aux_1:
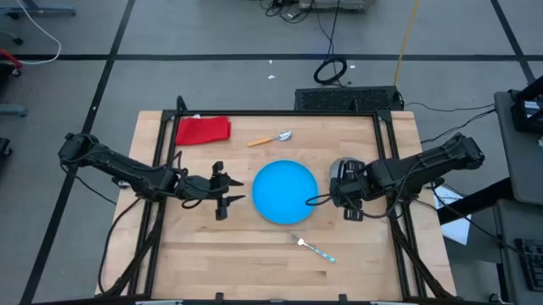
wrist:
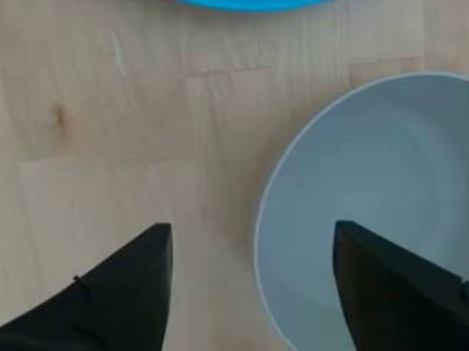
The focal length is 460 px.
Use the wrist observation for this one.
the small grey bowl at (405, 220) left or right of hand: right
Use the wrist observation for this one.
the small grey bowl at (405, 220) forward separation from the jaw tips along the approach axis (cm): 14.7
